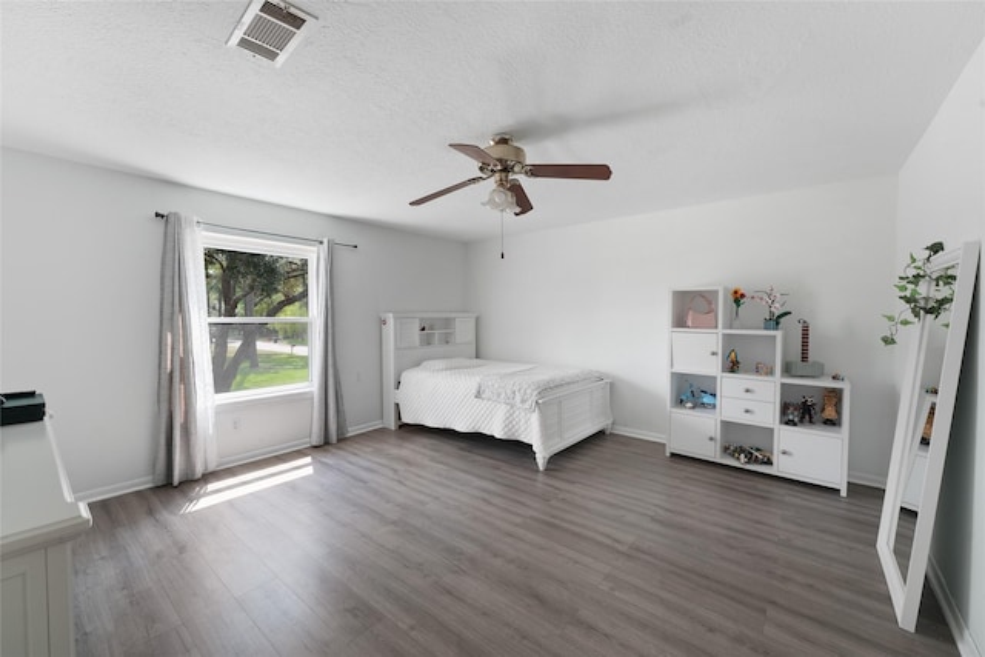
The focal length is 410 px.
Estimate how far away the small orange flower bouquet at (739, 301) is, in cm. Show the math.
Endpoints: (734, 288), (737, 317)
Physical size ≈ 25.3 cm
Apparent size = √((737 - 734)² + (317 - 288)²) = 29 px
Depth = focal length × physical size / apparent size = 410 × 25.3 / 29 = 357.7 cm
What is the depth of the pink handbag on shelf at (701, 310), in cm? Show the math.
Endpoints: (701, 292), (701, 328)
Physical size ≈ 33.7 cm
Apparent size = 328 - 292 = 36 px
Depth = focal length × physical size / apparent size = 410 × 33.7 / 36 = 383.8 cm
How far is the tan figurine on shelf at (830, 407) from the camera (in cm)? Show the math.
Endpoints: (830, 389), (829, 425)
Physical size ≈ 28.6 cm
Apparent size = √((830 - 829)² + (425 - 389)²) = 36 px
Depth = focal length × physical size / apparent size = 410 × 28.6 / 36 = 325.7 cm
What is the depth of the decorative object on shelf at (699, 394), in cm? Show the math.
Endpoints: (681, 392), (716, 406)
Physical size ≈ 36.6 cm
Apparent size = √((716 - 681)² + (406 - 392)²) = 38 px
Depth = focal length × physical size / apparent size = 410 × 36.6 / 38 = 394.9 cm
